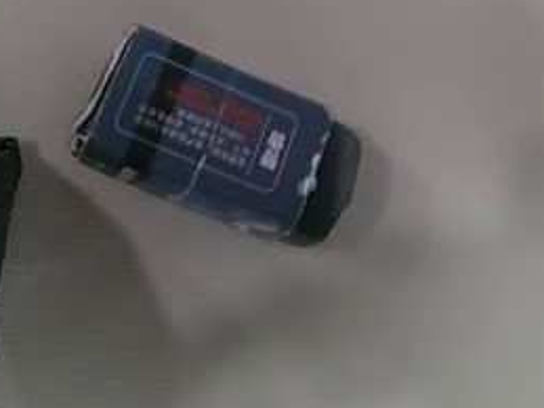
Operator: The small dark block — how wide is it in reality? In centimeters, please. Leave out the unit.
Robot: 1.8
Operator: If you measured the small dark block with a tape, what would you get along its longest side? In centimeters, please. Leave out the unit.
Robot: 3.5
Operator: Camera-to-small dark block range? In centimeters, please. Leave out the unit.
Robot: 10.1
